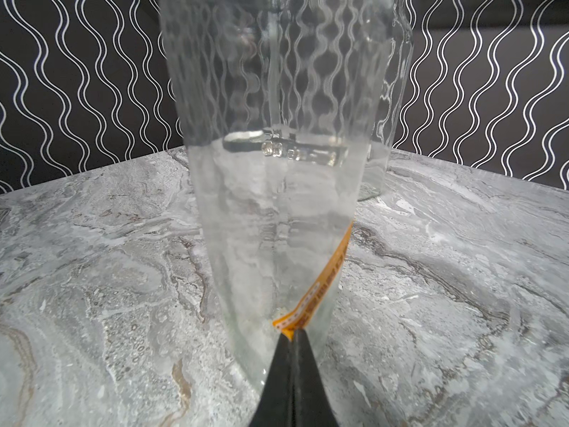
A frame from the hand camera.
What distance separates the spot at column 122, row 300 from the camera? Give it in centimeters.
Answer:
Roughly 21.5 cm.
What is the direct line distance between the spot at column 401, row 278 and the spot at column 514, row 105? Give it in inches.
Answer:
Roughly 16.5 in.
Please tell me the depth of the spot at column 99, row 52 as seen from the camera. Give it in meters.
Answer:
Estimated at 0.445 m.
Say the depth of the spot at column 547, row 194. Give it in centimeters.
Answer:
Somewhere near 35.9 cm.
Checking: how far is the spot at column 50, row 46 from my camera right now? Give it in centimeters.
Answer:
Estimated at 40.0 cm.
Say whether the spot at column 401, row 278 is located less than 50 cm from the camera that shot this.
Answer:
Yes
